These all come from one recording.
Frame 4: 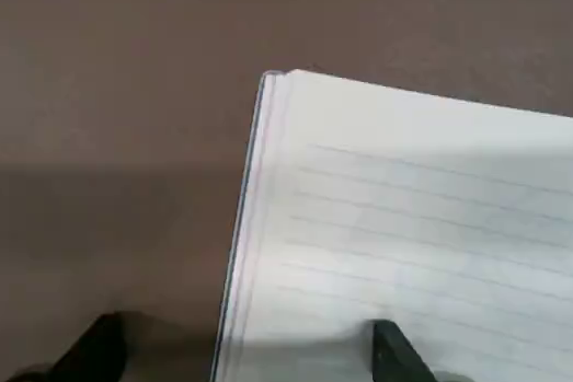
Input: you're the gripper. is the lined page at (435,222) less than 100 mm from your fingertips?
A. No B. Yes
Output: B
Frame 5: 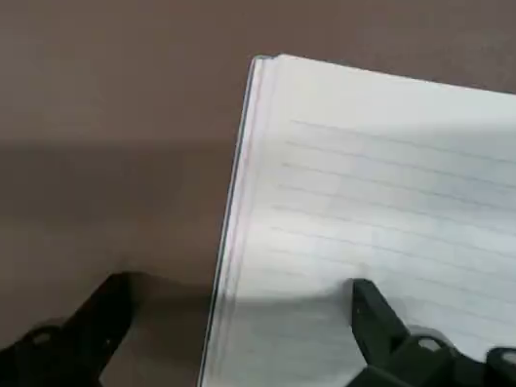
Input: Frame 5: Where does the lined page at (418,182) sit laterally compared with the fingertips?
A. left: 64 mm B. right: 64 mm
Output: B
